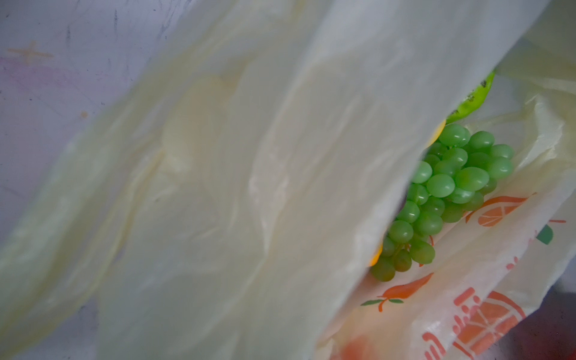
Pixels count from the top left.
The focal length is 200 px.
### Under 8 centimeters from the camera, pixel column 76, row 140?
no

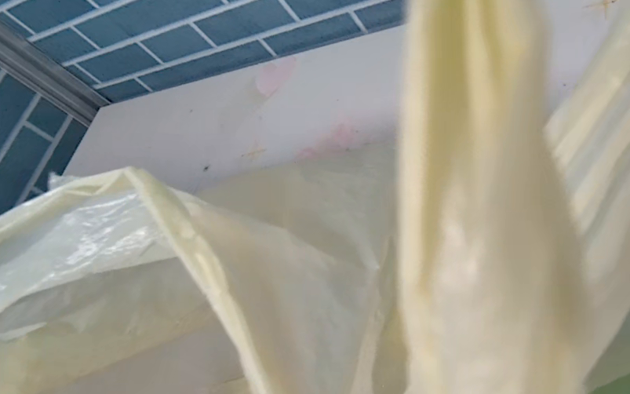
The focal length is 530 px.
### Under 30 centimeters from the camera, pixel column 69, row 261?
yes

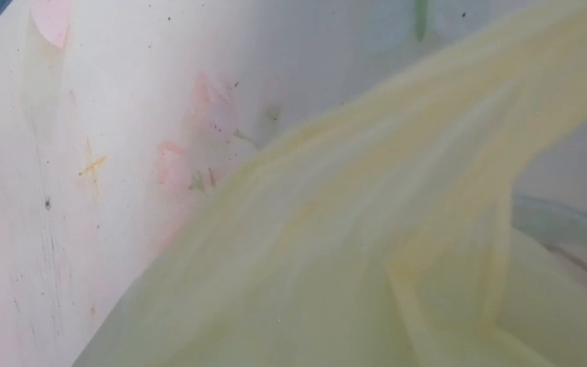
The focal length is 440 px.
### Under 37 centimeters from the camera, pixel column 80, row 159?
yes

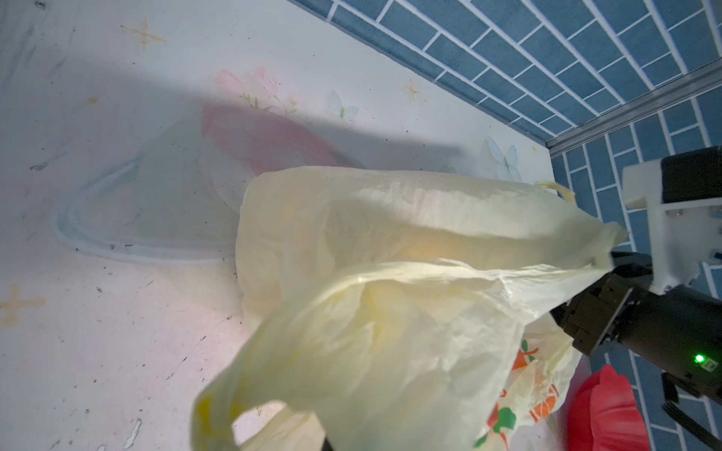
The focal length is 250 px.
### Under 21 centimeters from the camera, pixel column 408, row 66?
no

